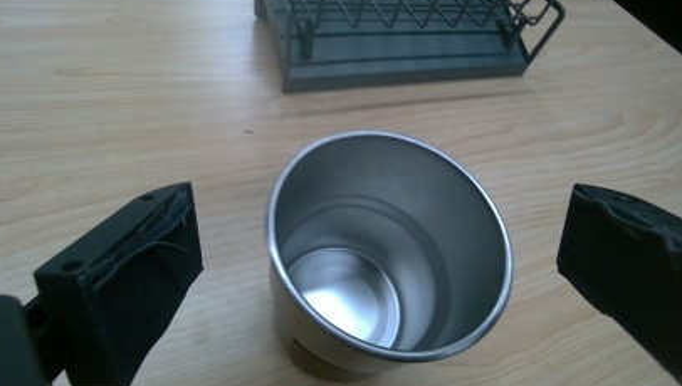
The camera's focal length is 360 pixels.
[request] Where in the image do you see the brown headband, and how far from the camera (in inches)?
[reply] I don't see the brown headband anywhere in the frame.
